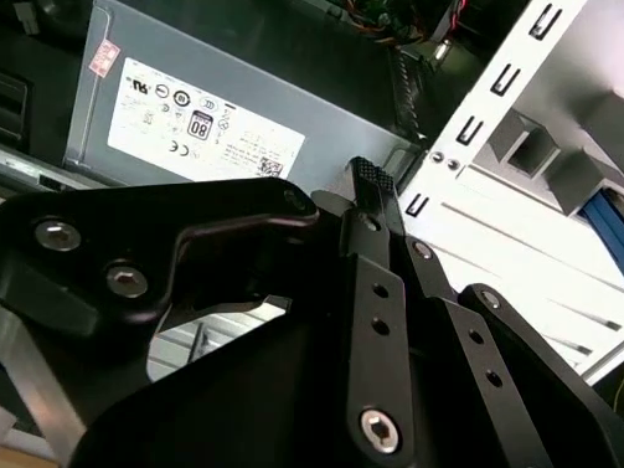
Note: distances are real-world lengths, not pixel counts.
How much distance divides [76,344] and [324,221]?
6.5cm

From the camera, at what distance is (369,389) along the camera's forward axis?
2.72 inches

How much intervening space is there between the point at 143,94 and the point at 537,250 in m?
0.351

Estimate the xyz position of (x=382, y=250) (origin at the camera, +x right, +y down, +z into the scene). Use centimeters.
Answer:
(1.7, 0.4, 11.5)

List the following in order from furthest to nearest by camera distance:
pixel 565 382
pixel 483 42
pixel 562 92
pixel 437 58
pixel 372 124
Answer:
1. pixel 562 92
2. pixel 437 58
3. pixel 372 124
4. pixel 483 42
5. pixel 565 382

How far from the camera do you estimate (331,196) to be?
0.451 feet

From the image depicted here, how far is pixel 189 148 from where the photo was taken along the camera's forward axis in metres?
0.214

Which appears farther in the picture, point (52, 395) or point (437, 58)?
point (437, 58)

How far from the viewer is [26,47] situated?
0.319 metres

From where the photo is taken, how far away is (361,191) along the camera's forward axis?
0.466ft

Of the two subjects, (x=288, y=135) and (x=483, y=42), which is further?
(x=288, y=135)

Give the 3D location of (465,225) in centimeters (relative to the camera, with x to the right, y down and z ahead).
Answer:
(13.0, -0.7, 40.9)

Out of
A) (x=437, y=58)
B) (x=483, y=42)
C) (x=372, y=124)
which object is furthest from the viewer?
(x=437, y=58)

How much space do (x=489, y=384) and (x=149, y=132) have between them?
0.177m

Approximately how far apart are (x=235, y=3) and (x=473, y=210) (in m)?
0.253

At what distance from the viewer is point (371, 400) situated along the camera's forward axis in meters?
0.068

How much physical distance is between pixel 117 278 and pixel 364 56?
0.229m

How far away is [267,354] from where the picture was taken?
79 millimetres

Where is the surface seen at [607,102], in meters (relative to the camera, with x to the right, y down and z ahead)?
(0.205, -0.091, 0.327)

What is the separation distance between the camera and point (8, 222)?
0.239 feet

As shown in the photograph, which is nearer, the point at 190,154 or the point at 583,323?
the point at 190,154

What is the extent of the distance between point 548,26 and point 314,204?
10.7 centimetres

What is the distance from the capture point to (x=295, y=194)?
4.61 inches
